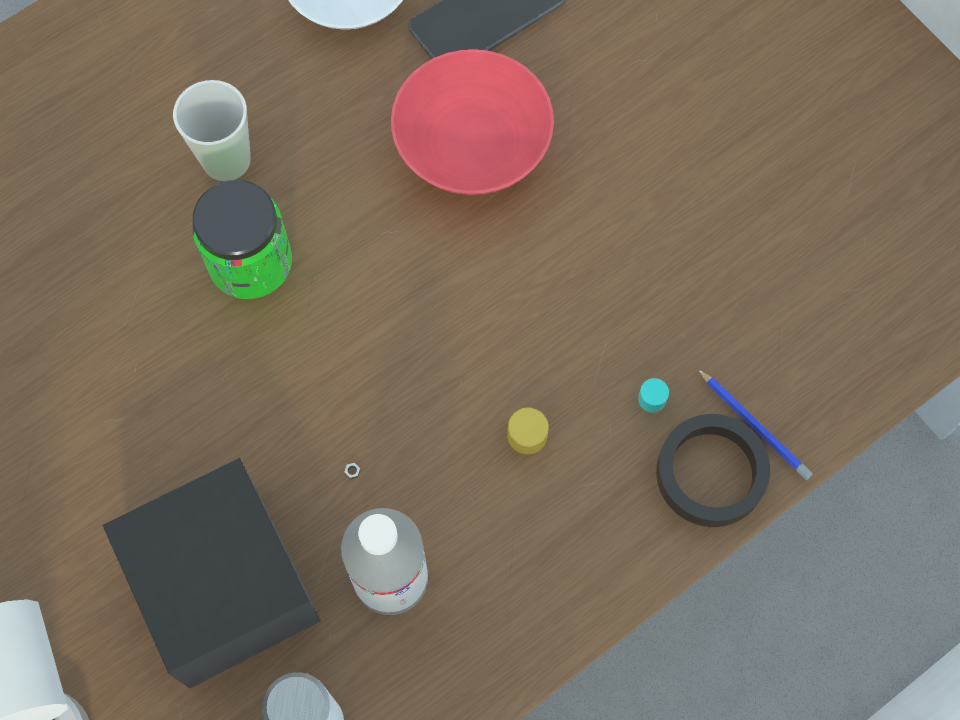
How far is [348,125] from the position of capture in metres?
1.470

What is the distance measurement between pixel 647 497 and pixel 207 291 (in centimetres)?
46.3

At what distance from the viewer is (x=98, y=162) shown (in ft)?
4.777

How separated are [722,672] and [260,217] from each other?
0.974 meters

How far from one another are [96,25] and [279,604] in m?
0.665

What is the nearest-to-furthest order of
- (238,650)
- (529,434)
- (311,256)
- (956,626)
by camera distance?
(238,650), (529,434), (311,256), (956,626)

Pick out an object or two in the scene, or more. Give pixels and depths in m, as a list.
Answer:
- bowl (472, 121): 1.467 m
- bottle (385, 560): 1.166 m

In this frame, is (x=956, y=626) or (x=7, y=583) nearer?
(x=7, y=583)

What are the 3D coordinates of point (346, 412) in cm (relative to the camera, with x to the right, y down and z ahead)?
(-12.5, 4.9, 136.7)

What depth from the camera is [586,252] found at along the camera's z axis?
1.422 meters

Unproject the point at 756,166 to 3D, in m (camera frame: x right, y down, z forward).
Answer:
(0.275, -0.192, 1.454)

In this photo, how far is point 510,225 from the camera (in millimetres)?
1432

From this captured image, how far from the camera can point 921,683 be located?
182.4cm

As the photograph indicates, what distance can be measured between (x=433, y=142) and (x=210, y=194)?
24.6 centimetres

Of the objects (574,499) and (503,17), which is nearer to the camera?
(574,499)

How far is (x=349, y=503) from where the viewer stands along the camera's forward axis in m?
1.337

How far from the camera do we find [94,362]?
1.384 metres

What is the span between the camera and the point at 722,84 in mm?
1485
